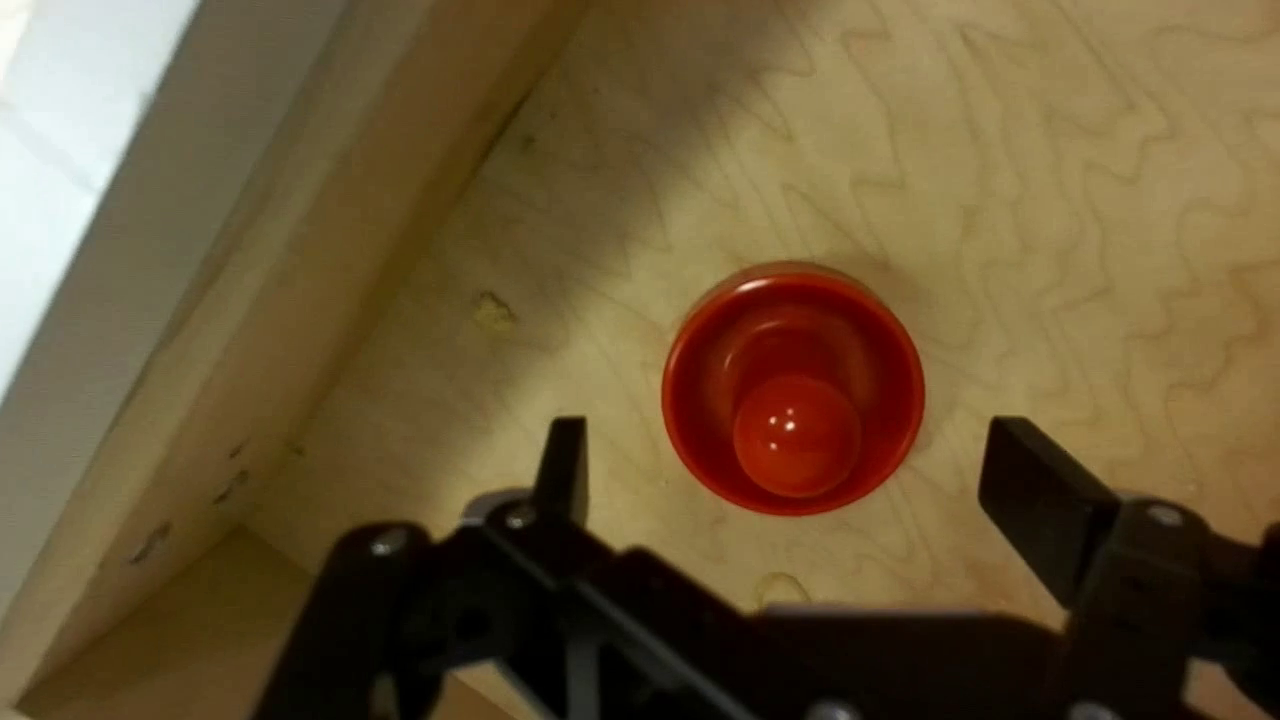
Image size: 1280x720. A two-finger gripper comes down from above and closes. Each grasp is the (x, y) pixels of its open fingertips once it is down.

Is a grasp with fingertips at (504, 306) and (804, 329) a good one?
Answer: No

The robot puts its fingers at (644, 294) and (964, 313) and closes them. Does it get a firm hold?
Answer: No

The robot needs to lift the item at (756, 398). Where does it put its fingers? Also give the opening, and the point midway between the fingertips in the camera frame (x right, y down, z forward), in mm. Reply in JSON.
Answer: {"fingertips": [[639, 384], [957, 424]], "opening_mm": 90, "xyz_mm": [43, 12, 208]}

